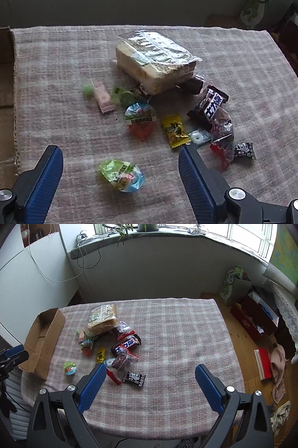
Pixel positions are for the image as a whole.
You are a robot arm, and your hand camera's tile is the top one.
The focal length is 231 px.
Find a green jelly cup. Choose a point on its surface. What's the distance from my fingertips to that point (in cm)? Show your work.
Where the fingertips would meet: at (121, 149), depth ≈ 13.1 cm
Green jelly cup: at (123, 175), depth ≈ 23.8 cm
Ahead = object depth - fingertip depth = 23.8 - 13.1 = 10.7 cm
Right of the fingertips ≈ 0.2 cm
Down from the fingertips ≈ 5.9 cm
Total distance = √(ahead² + right² + down²) = √(10.7² + 0.2² + 5.9²) = 12.2 cm
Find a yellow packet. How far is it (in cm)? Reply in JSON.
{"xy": [175, 131], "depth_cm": 29.6}
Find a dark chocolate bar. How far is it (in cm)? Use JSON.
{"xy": [211, 102], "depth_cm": 32.1}
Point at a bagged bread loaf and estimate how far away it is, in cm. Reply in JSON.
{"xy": [153, 61], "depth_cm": 28.8}
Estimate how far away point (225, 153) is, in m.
0.276
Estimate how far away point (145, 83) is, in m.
0.289
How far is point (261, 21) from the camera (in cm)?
85.4
